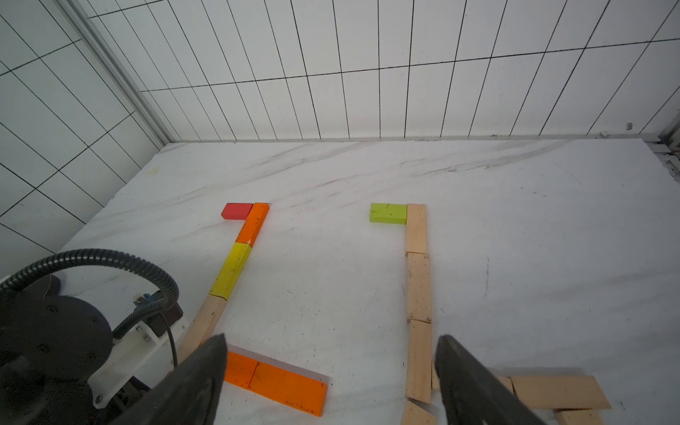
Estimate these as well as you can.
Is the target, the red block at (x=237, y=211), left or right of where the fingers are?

Left, judging by the image.

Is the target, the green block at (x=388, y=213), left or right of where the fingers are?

Right, judging by the image.

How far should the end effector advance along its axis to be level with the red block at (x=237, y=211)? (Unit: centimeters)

35.1 cm.

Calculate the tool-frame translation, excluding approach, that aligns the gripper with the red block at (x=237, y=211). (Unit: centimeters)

It's 18.3 cm left and 11.9 cm down in the gripper's frame.

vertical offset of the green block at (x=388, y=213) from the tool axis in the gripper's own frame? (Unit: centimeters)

Go 9.2 cm down.

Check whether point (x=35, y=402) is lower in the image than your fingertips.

Yes.

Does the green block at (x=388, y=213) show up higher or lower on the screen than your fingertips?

The green block at (x=388, y=213) is higher in the image.

